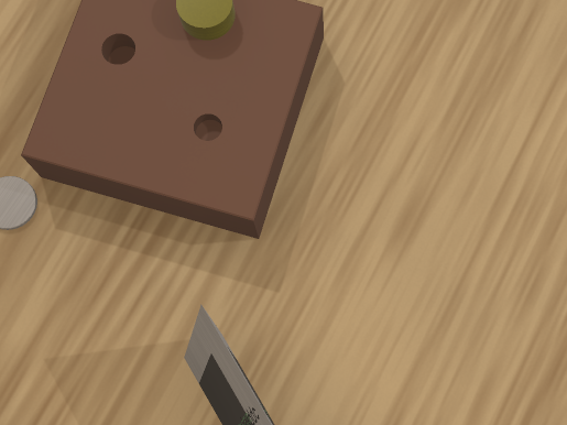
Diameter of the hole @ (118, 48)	1.2 cm
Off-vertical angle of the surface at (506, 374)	90°
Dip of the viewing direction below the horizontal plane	73°
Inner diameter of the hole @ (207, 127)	1.0 cm
